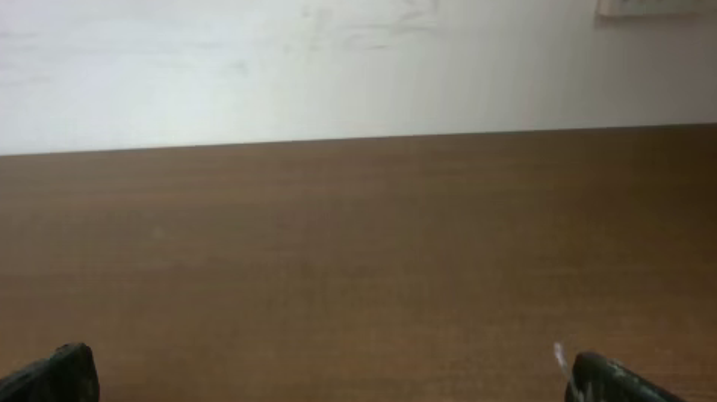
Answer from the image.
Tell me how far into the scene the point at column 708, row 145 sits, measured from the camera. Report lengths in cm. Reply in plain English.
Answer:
From where the picture was taken, the point at column 708, row 145 is about 59.7 cm away.
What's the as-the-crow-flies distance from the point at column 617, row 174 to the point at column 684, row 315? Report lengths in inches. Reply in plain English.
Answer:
The estimated distance from the point at column 684, row 315 to the point at column 617, row 174 is 8.6 in.
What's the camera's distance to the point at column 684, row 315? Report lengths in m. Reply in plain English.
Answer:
Along the camera's viewing axis, the point at column 684, row 315 is 0.349 m out.
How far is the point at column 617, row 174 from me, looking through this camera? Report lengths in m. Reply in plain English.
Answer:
Looking through the camera, the point at column 617, row 174 is about 0.534 m away.
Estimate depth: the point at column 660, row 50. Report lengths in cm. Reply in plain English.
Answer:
From where the picture was taken, the point at column 660, row 50 is about 60.9 cm away.
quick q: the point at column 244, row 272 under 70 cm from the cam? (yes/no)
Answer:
yes
